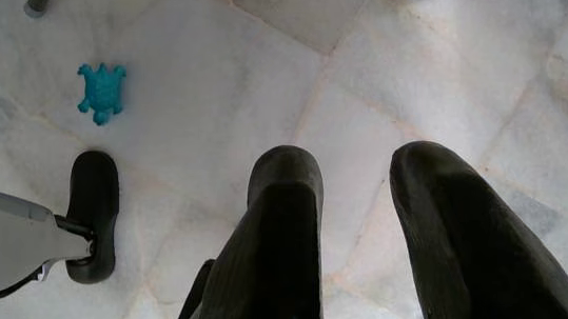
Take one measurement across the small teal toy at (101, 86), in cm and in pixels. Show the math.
True size ≈ 9.1 cm
Opposite edges: (101, 63), (101, 124)
Apparent size = 124 - 63 = 61 px
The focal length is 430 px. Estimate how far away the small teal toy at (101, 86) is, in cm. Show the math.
Depth = focal length × true size / apparent size = 430 × 9.1 / 61 = 64.1 cm
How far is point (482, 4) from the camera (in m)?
0.639
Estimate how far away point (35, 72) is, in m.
0.653
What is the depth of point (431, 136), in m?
0.638
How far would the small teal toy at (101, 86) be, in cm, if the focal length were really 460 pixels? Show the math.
Depth = focal length × true size / apparent size = 460 × 9.1 / 61 = 68.6 cm
